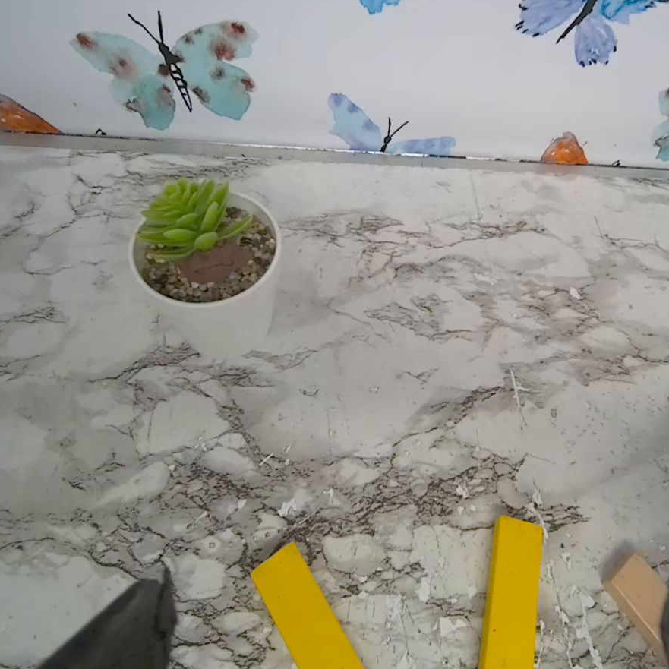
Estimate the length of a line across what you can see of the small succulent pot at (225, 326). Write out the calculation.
True size ~ 9.1 cm
Edges: (129, 256), (276, 280)
Apparent size = sqrt((276 - 129)**2 + (280 - 256)**2) = 149 px
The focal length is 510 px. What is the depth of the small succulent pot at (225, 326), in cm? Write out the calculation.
Distance = focal length * true size / apparent size = 510 * 9.1 / 149 = 31.1 cm
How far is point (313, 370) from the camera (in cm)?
38.7
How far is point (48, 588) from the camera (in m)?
0.295
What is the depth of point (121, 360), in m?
0.368
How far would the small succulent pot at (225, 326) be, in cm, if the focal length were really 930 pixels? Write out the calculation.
Distance = focal length * true size / apparent size = 930 * 9.1 / 149 = 56.8 cm
